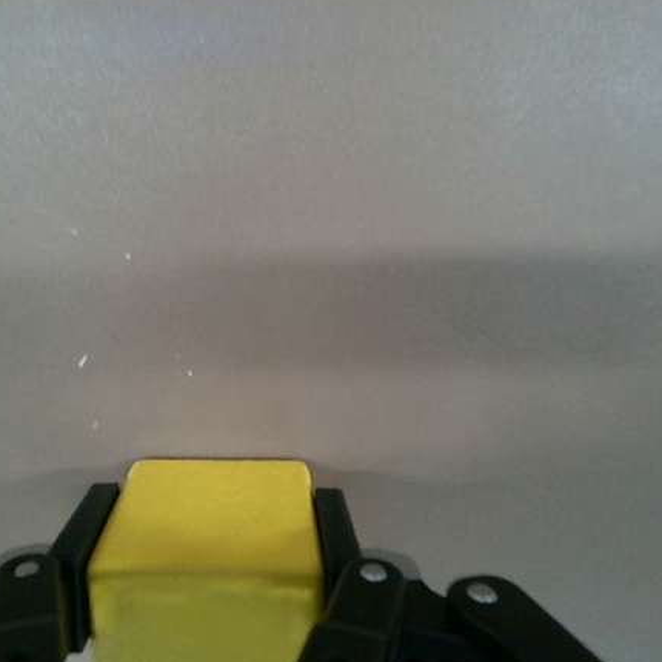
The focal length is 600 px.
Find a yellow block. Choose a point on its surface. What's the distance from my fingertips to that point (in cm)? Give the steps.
Where the fingertips would meet: at (220, 521), depth ≈ 16.4 cm
Yellow block: at (205, 575), depth ≈ 12.1 cm
Forward = object depth - fingertip depth = 12.1 - 16.4 = -4.3 cm
Right of the fingertips ≈ 0.0 cm
Down from the fingertips ≈ -0.4 cm
Straight-line distance = sqrt(forward^2 + right^2 + down^2) = sqrt((-4.3)^2 + 0.0^2 + (-0.4)^2) = 4.3 cm
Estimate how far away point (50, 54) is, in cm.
14.6
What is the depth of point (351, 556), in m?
0.122
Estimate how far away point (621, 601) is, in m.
0.175
